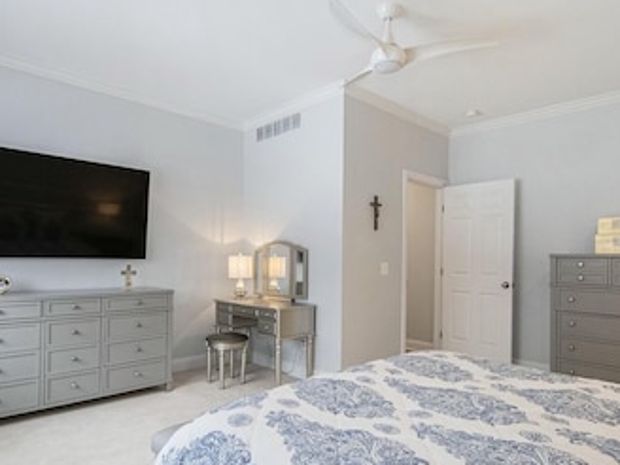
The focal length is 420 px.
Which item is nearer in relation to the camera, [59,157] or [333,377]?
[333,377]

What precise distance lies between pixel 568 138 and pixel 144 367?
4647mm

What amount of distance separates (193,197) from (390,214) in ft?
6.86

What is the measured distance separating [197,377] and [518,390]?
3.16 meters

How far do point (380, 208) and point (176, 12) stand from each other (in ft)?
8.10

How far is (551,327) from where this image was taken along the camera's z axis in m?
3.95

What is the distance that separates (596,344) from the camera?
365cm

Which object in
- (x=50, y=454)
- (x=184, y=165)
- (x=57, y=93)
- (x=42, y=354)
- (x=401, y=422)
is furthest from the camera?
(x=184, y=165)

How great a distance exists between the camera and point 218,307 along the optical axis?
4.34m

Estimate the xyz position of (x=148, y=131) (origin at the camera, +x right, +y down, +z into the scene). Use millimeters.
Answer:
(-1623, -976, 4187)

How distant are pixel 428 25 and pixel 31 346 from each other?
3.57m

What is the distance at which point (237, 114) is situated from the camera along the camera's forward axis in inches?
185

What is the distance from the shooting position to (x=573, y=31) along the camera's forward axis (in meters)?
3.05

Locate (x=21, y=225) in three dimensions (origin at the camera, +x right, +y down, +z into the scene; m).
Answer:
(-2.30, -0.03, 3.26)

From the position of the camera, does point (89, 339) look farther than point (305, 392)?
Yes

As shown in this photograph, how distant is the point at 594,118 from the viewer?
14.0ft

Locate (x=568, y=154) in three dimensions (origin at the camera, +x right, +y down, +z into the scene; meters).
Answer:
(2.60, -0.76, 4.41)

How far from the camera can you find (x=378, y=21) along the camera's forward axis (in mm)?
2908

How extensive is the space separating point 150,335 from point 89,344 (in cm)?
49

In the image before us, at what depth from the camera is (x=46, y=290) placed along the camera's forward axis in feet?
11.3

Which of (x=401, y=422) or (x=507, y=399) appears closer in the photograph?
(x=401, y=422)

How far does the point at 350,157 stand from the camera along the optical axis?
3.99m

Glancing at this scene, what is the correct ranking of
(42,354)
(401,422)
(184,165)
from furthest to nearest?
1. (184,165)
2. (42,354)
3. (401,422)
